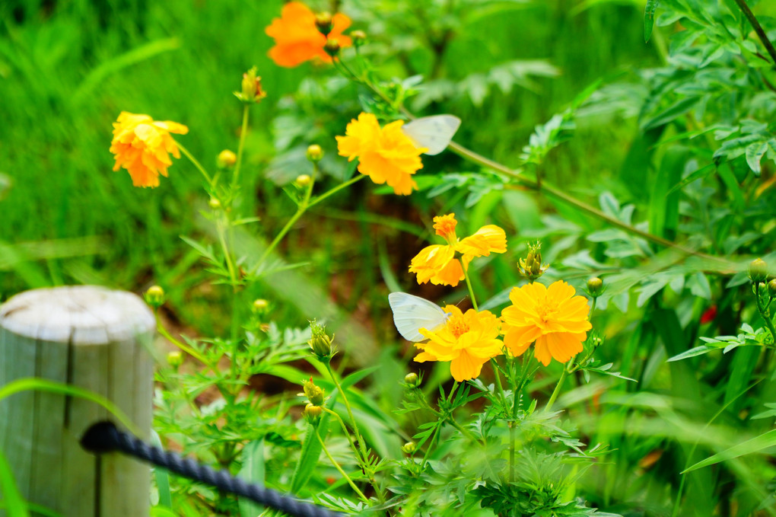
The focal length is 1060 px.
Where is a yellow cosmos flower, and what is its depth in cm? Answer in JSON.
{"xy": [445, 253], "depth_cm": 57.3}
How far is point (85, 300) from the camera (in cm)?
51.2
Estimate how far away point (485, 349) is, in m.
0.533
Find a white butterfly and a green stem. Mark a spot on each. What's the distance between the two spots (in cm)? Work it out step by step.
White butterfly: pixel (415, 315), depth ≈ 56.6 cm
Green stem: pixel (349, 412), depth ≈ 56.5 cm
Difference in the image plane ≈ 6.3 cm
Depth difference = 56.6 − 56.5 = 0.1 cm
Total distance = √(difference in the image plane² + depth difference²) = √(6.3² + 0.1²) = 6.3 cm
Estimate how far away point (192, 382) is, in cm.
67.5
